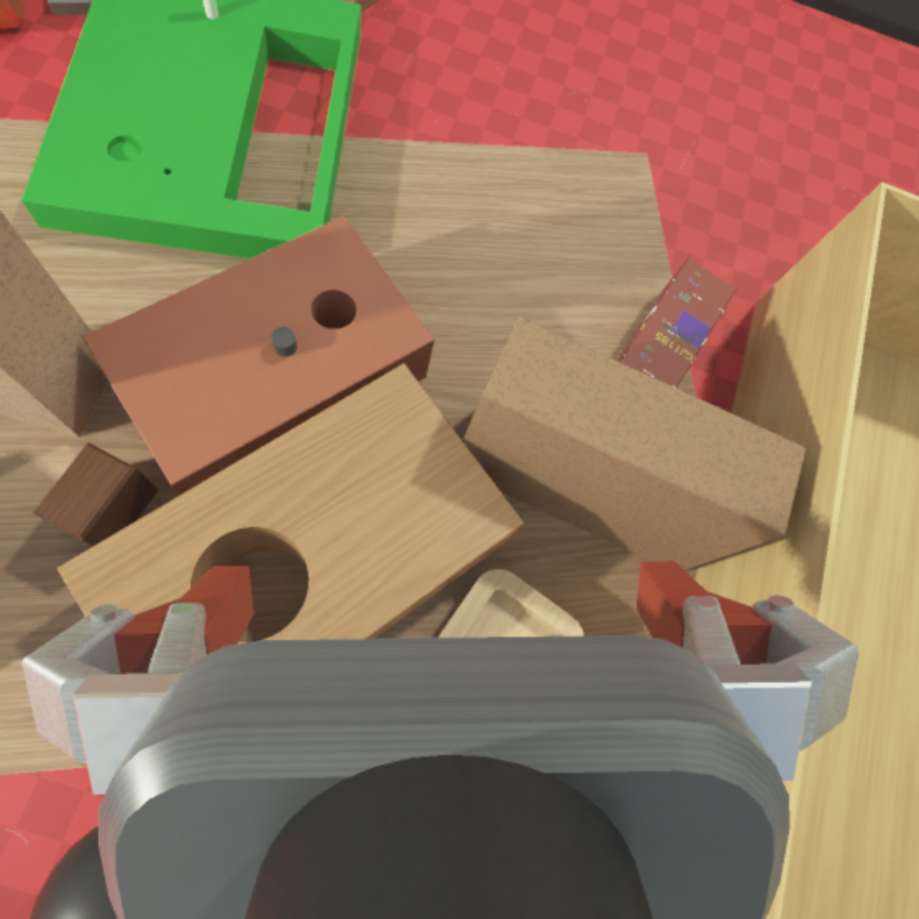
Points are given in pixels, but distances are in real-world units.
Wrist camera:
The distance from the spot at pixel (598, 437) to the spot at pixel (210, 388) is 16.4 cm.
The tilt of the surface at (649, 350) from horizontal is 0°.
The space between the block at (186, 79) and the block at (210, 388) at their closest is 0.3 cm.
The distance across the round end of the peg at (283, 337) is 1.0 cm.
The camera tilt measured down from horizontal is 70°.
